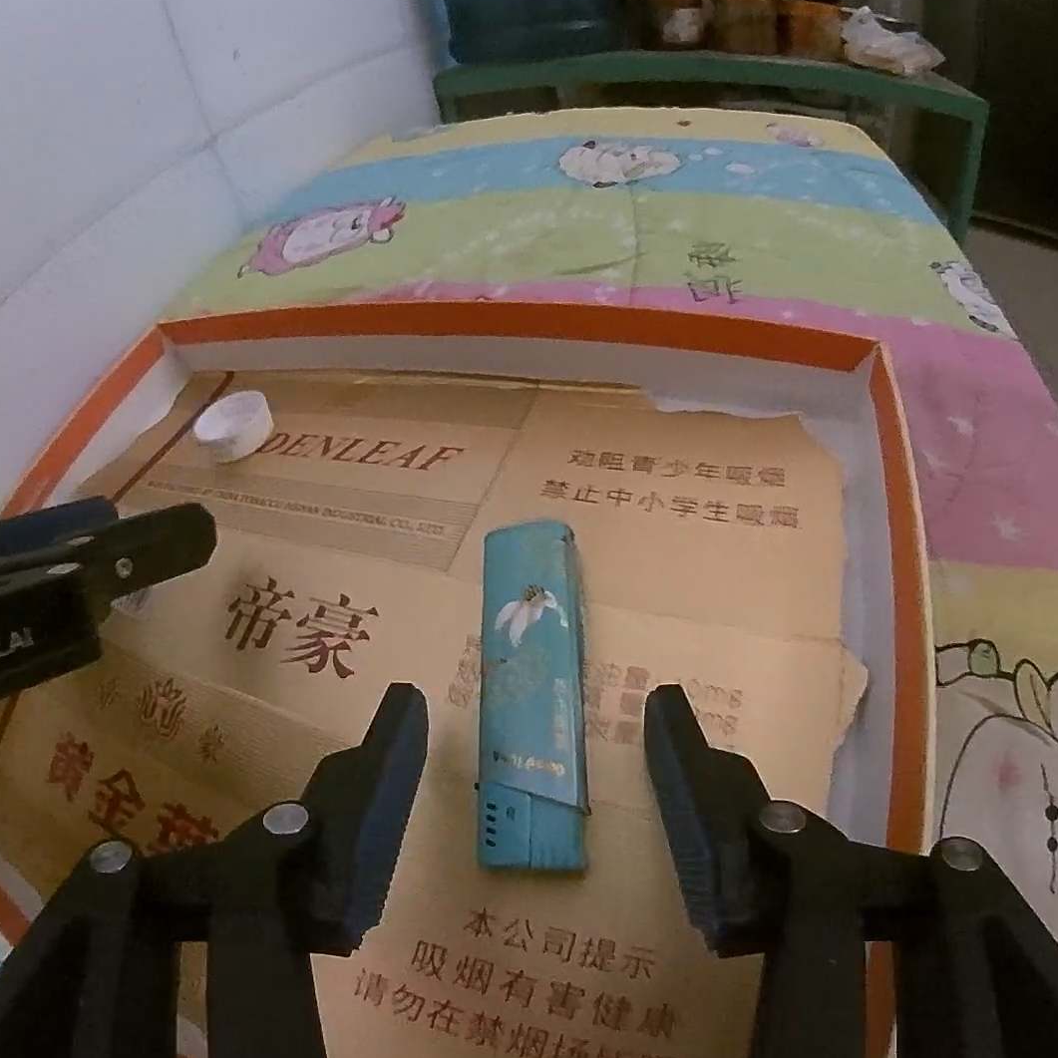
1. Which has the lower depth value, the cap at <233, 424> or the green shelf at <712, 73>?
cap
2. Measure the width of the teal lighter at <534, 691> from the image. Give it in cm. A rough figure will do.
2
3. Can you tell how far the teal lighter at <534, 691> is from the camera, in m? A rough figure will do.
0.13
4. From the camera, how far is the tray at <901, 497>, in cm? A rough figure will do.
13
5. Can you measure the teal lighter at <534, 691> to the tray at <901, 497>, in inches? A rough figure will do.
4
